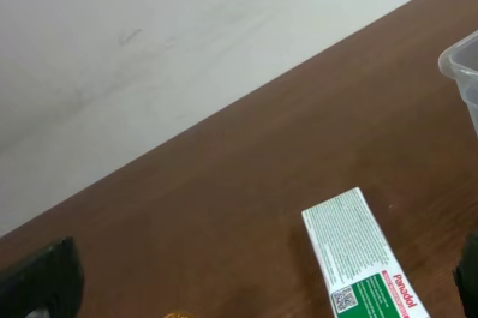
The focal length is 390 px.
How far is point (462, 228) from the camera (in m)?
0.274
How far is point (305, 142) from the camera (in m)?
0.454
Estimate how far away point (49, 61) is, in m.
0.551
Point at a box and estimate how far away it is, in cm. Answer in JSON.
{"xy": [375, 300], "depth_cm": 23.0}
